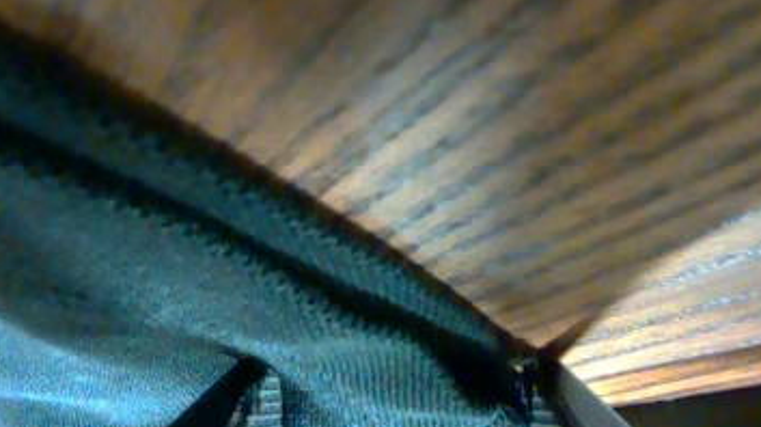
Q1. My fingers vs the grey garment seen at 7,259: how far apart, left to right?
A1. left by 3.9 cm

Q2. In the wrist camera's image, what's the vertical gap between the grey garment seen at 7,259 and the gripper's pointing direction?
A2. up by 3.1 cm

